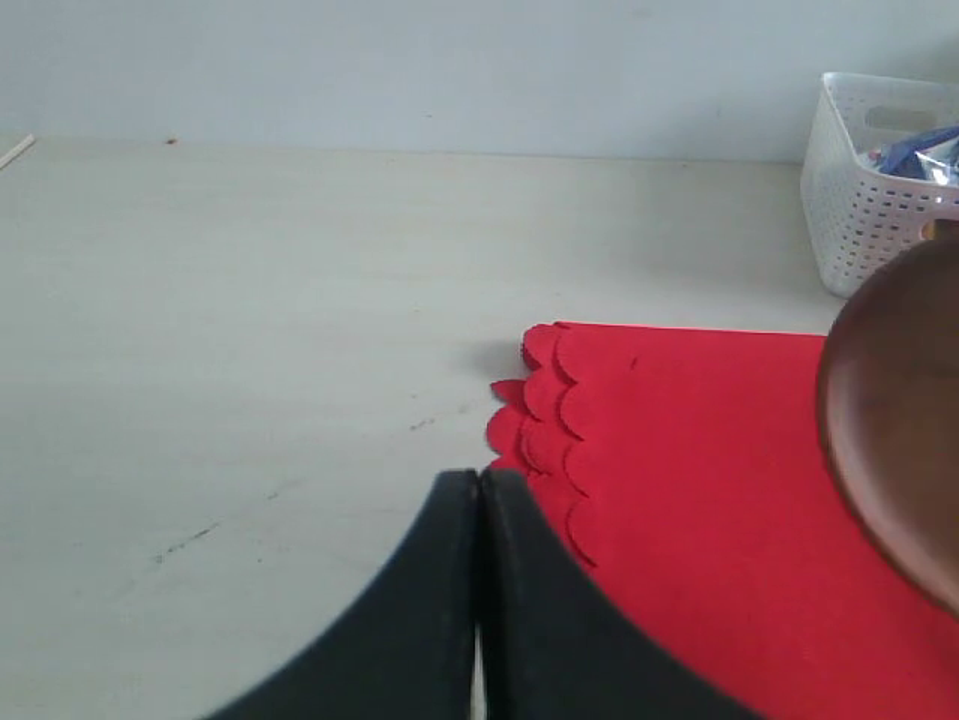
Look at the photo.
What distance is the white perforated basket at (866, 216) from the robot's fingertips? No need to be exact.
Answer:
16 in, roughly.
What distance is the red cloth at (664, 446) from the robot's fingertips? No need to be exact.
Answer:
10 in, roughly.
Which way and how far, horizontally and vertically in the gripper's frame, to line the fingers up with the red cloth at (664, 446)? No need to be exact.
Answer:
You'd move 3 in to the right and 4 in down.
